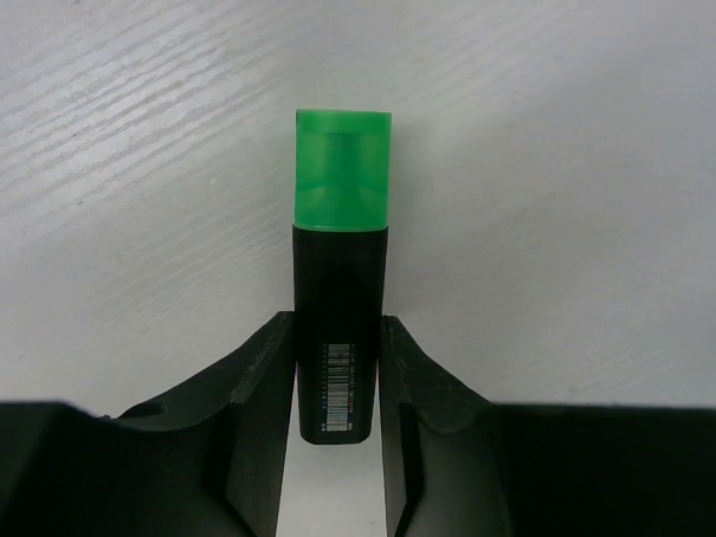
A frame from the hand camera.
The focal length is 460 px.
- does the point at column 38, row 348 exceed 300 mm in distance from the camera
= No
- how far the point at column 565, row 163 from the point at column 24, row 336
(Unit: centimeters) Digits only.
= 20.4
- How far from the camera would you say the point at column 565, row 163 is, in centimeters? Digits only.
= 16.4
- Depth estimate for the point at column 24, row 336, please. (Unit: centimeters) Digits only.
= 16.5
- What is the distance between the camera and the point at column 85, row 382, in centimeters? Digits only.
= 17.1
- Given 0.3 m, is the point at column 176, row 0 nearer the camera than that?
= Yes
